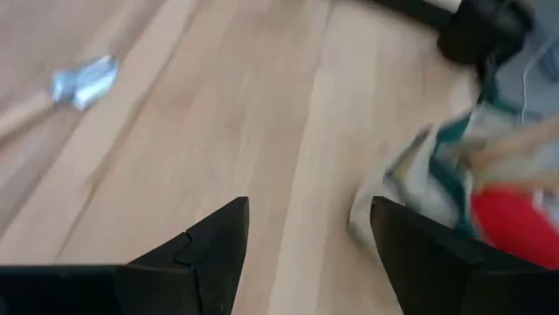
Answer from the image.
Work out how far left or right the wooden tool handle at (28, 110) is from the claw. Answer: Left by 25.8 centimetres
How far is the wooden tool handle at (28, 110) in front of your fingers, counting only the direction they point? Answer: 17.6 centimetres
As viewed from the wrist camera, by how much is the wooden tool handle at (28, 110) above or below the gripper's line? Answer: Up by 0.3 centimetres
